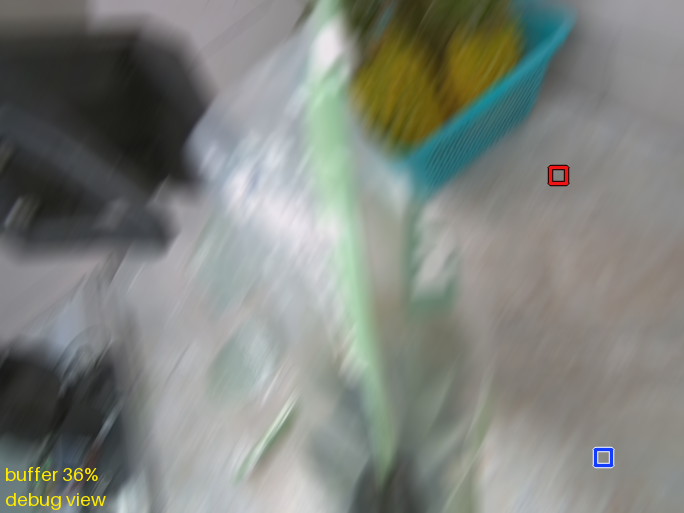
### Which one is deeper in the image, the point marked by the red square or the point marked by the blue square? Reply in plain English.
It would be the point marked by the red square.

